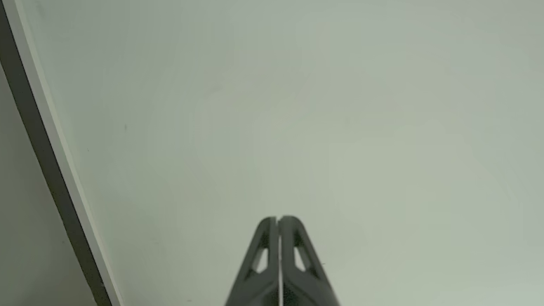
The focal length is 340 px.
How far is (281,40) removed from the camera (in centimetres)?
59.2

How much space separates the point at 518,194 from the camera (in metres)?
0.69

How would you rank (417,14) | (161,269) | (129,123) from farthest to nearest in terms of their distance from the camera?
(161,269) > (129,123) > (417,14)

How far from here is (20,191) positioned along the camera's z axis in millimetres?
646

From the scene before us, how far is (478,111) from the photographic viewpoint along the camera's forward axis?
628 millimetres

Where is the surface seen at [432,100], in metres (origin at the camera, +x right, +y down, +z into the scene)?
(0.284, -0.092, 0.623)

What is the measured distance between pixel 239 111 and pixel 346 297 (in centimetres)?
53.8

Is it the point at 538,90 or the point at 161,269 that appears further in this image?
the point at 161,269

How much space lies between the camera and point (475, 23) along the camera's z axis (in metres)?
0.57

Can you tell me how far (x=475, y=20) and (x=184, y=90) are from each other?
19.42 inches

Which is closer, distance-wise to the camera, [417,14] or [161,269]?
[417,14]

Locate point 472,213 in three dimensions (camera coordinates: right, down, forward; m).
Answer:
(0.428, 0.127, 0.715)

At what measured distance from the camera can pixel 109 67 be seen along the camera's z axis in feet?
2.03

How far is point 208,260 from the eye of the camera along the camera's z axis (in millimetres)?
800

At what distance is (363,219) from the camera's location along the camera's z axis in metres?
0.73

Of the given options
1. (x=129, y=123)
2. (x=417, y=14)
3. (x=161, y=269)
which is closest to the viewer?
(x=417, y=14)

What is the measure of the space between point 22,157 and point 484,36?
85.4 centimetres

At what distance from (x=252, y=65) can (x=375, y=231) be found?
0.44 m

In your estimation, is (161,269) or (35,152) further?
(161,269)

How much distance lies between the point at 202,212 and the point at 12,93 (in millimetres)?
417

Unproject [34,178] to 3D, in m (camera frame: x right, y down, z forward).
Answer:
(-0.481, 0.051, 0.685)

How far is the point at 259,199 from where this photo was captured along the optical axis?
0.72 metres

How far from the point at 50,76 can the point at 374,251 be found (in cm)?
74.5
